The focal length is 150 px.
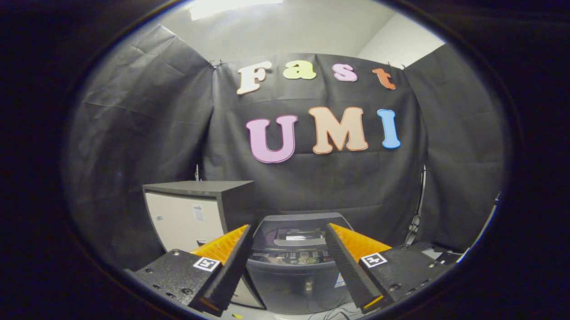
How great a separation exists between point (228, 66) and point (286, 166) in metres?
0.947

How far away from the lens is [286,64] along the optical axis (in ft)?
2.512

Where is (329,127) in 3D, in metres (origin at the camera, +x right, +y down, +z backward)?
(0.213, -0.183, -0.684)

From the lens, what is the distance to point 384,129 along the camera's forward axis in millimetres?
664

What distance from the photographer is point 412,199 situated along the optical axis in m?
0.609

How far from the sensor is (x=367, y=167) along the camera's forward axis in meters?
0.653

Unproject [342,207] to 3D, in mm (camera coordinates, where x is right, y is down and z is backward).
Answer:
(276, 262, -646)

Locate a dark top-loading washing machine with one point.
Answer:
[292,273]

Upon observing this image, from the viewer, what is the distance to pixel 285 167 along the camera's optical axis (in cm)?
69.1

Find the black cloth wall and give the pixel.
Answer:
(133,132)

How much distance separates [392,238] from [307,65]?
134.4cm

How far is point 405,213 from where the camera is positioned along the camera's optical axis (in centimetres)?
60.7

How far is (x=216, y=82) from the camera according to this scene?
2.688 feet

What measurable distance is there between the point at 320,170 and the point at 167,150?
798mm

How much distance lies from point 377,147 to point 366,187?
245 millimetres

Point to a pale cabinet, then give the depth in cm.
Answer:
(187,219), 33.2 cm

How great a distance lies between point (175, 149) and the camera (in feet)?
2.146
